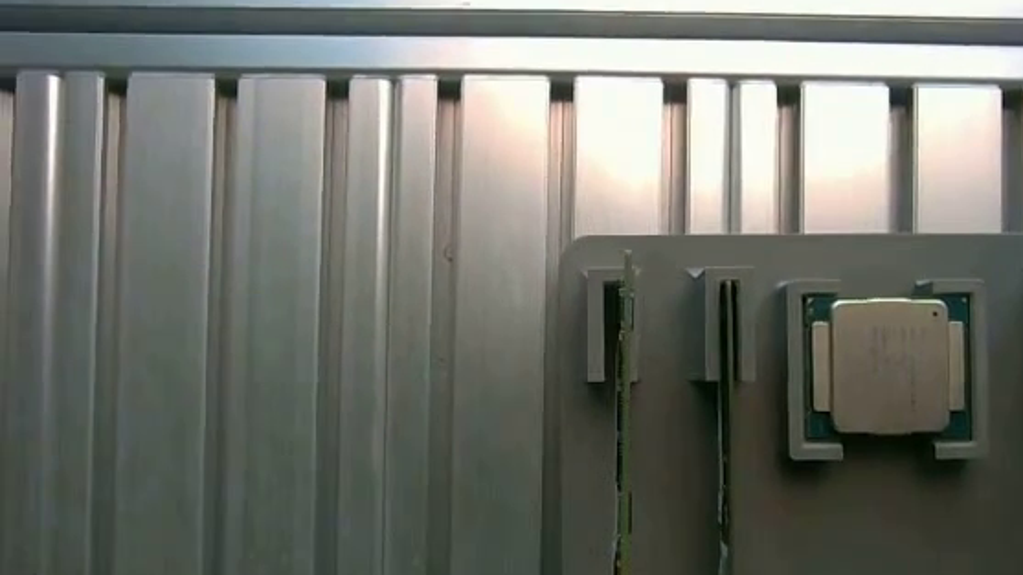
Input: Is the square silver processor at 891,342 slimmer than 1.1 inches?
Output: no
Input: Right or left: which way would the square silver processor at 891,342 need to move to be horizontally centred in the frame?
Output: left
